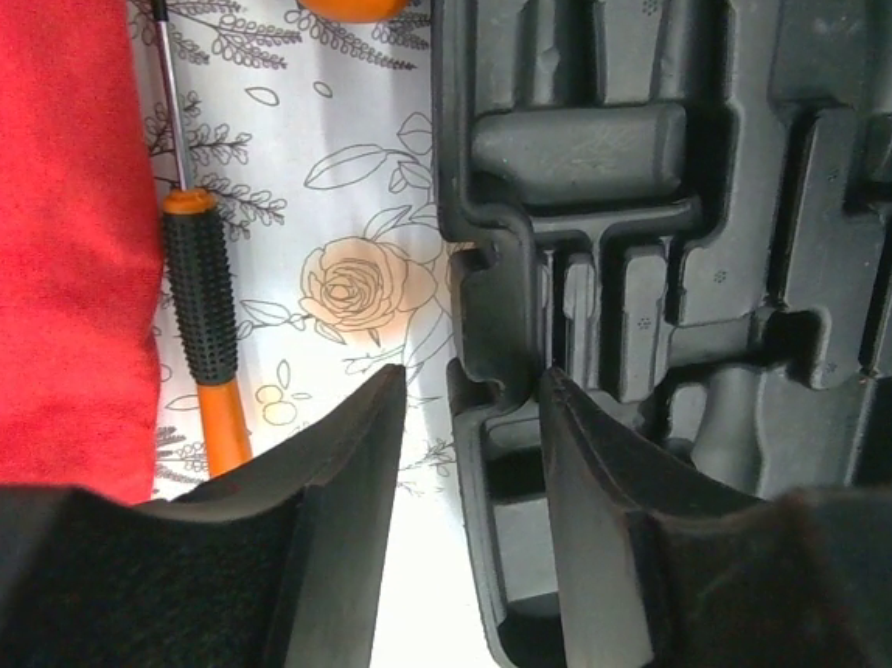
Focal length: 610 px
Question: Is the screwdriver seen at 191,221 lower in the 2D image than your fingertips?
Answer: No.

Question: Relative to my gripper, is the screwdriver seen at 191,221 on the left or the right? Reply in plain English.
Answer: Confirmed: left.

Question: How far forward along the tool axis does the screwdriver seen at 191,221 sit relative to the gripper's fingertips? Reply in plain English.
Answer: 1.5 cm forward.

